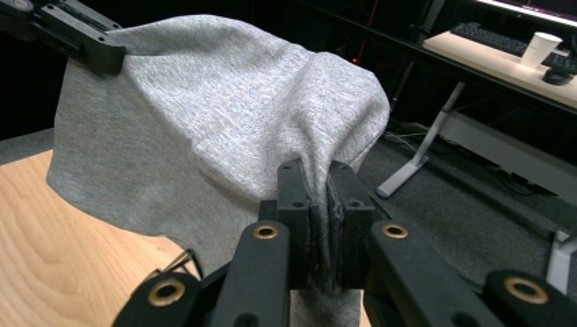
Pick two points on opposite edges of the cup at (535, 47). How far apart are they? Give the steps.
True size ≈ 6.6 cm
Edges: (528, 44), (547, 54)
Apparent size = √((547 − 528)² + (54 − 44)²) = 21 px
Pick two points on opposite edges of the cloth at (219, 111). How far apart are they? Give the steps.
True size ≈ 14.7 cm
Edges: (171, 238), (253, 26)
Apparent size = √((253 − 171)² + (238 − 26)²) = 227 px
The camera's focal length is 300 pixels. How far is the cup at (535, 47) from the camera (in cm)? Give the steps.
Depth = focal length × true size ÷ apparent size = 300 × 6.6 ÷ 21 = 94.3 cm
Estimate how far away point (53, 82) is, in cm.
107.8
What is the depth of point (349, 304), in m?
0.091
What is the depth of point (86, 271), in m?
0.356
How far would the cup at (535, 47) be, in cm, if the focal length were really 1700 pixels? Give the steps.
Depth = focal length × true size ÷ apparent size = 1700 × 6.6 ÷ 21 = 534.3 cm
